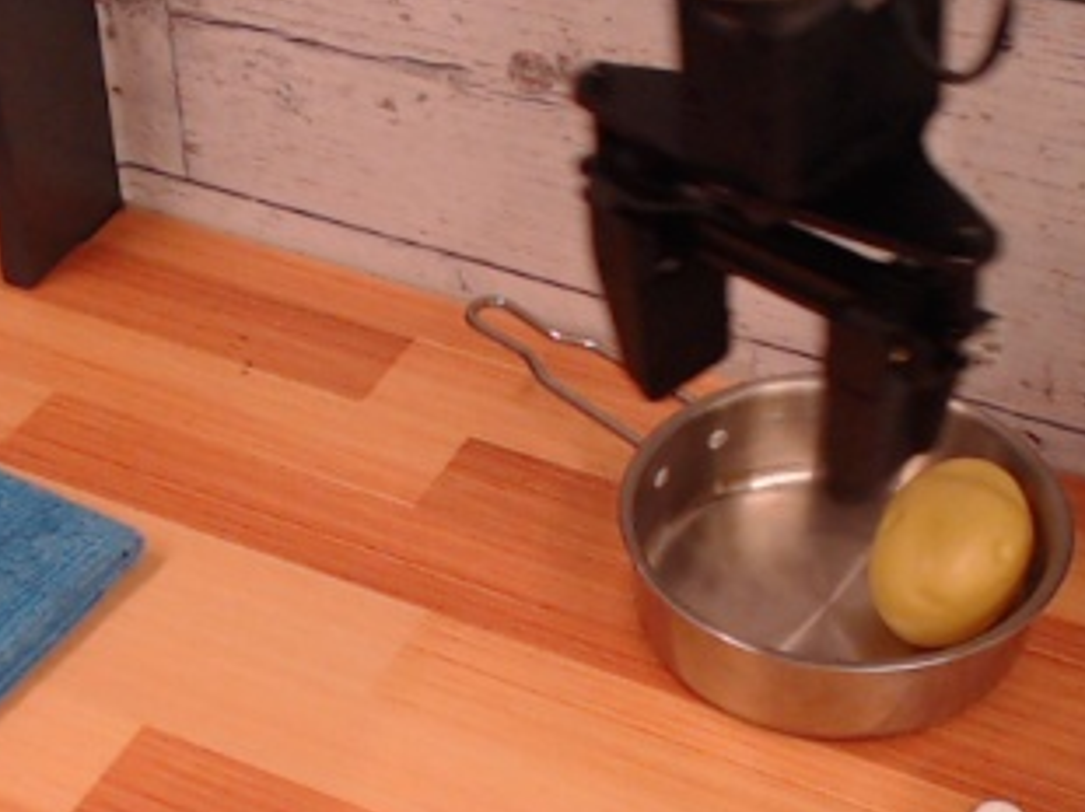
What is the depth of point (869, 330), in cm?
39.1
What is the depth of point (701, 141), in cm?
40.4
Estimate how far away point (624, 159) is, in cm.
43.5
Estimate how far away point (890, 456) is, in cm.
43.1
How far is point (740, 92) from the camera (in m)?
0.388
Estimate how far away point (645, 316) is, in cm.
45.0
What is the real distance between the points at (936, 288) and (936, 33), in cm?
5.0
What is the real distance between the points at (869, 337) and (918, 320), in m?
0.010
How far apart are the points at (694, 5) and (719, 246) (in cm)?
5.7
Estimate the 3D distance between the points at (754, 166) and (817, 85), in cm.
1.9
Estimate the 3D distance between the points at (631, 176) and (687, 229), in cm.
1.6
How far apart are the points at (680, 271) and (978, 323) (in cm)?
7.9
